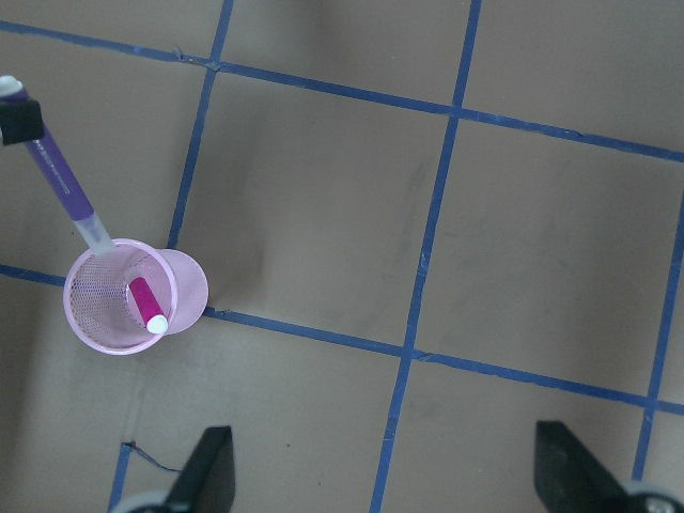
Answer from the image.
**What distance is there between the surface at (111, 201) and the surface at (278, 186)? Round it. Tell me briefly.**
roughly 0.17 m

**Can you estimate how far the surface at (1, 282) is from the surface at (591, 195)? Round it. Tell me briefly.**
The distance is about 0.59 m.

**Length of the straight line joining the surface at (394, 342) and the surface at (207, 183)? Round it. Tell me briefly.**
Approximately 0.24 m.

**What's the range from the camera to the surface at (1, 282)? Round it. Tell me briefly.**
0.49 m or so.

